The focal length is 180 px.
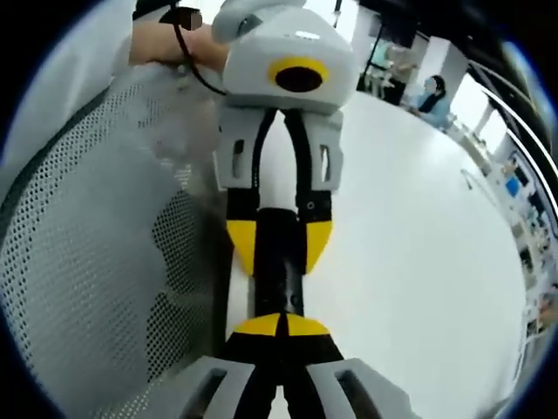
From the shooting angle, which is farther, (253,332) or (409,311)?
(409,311)

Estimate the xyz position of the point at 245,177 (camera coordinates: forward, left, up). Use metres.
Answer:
(0.126, 0.024, 0.033)

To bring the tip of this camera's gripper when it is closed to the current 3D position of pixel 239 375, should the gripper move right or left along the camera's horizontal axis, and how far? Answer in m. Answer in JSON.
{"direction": "left", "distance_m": 0.025}

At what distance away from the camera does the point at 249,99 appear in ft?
0.314

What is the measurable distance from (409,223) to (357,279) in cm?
12.4

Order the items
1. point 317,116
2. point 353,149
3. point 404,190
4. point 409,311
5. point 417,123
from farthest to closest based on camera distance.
point 417,123
point 353,149
point 404,190
point 409,311
point 317,116

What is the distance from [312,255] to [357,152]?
0.219 m

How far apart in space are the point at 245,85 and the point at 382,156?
29.3 cm

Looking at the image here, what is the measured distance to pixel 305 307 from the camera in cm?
14.2

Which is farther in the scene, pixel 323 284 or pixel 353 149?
pixel 353 149

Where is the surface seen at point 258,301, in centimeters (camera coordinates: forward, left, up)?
(13.6, 1.7, -6.1)

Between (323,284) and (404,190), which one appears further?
(404,190)

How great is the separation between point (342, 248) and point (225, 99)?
0.164 meters

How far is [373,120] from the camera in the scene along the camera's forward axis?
38.2 cm

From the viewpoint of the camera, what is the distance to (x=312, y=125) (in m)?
0.117

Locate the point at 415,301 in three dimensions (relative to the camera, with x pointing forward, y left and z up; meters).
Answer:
(0.150, -0.150, -0.085)

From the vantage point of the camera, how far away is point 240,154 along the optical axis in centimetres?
12.4

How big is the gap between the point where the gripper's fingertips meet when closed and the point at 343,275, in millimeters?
59

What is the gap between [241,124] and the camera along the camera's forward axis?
111 millimetres

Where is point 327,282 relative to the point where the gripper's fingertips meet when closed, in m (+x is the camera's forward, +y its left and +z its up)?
(0.028, -0.031, 0.003)

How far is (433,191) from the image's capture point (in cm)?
26.1

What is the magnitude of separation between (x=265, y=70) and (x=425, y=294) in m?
0.252

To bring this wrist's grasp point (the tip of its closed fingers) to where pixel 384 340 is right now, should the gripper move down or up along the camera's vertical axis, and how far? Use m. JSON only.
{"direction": "down", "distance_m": 0.054}

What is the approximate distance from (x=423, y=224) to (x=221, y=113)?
0.921 ft

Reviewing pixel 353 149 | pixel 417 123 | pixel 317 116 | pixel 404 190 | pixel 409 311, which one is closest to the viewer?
pixel 317 116

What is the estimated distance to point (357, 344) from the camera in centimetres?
12.6

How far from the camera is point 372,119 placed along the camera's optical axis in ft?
1.279
